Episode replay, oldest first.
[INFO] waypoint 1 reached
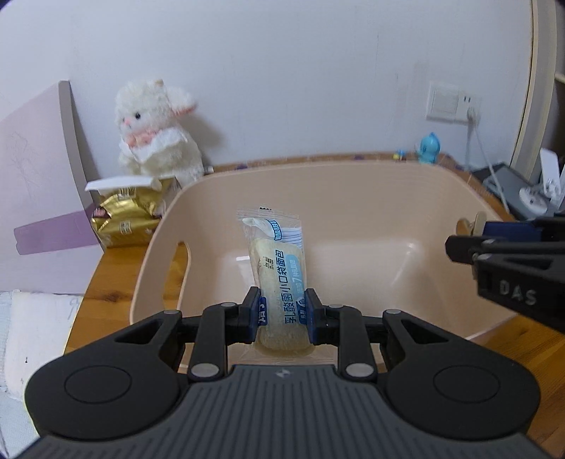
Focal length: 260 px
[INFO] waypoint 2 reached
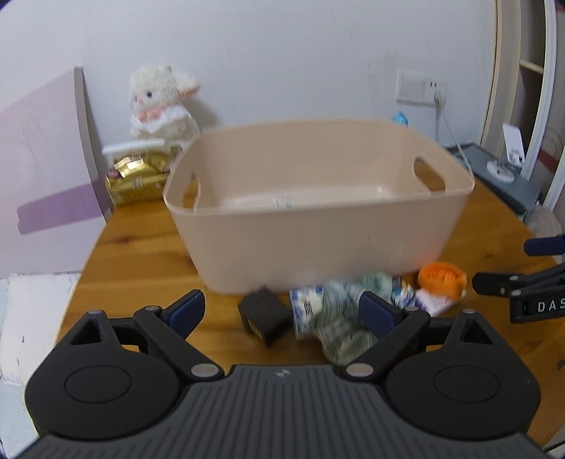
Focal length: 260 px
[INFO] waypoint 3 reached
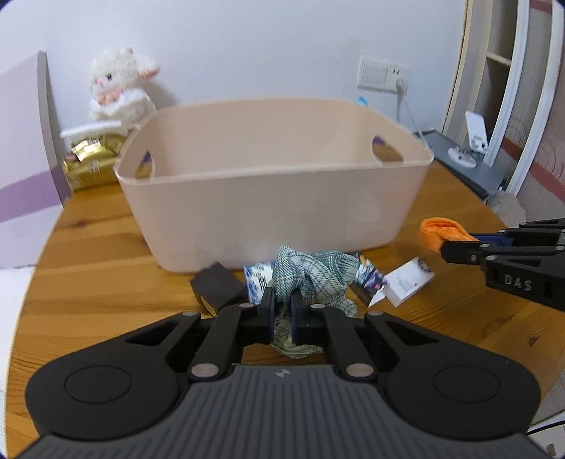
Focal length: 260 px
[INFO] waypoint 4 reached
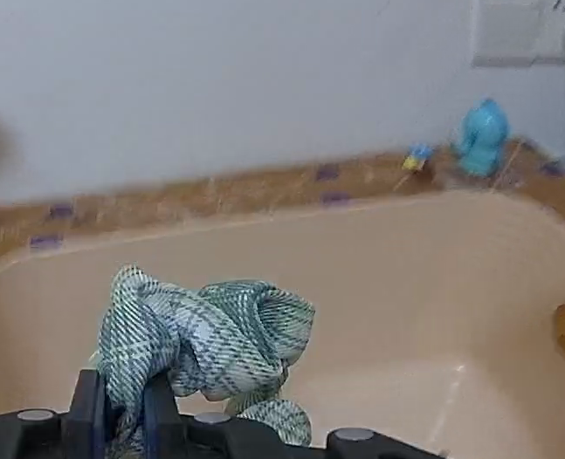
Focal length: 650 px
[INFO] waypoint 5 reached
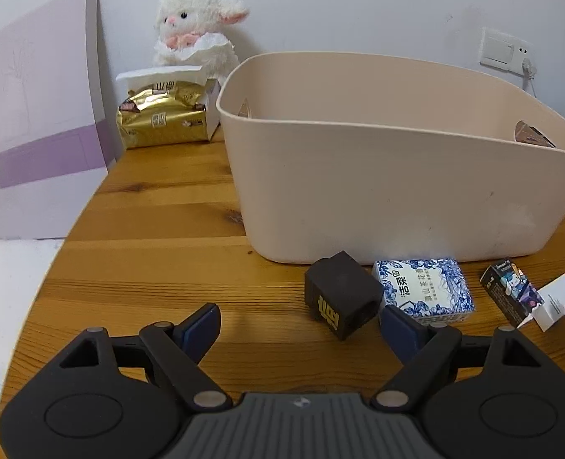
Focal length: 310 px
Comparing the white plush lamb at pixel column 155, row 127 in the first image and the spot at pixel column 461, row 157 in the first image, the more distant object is the spot at pixel column 461, row 157 in the first image.
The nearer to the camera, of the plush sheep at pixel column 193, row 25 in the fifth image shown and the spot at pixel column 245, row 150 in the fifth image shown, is the spot at pixel column 245, row 150 in the fifth image shown.
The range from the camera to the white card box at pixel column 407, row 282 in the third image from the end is 24 cm.
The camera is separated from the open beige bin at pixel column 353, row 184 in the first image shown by 28 cm.
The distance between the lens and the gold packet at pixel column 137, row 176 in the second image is 40 cm.
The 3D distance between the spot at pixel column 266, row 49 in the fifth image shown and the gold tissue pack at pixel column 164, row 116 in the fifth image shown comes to 27 cm.
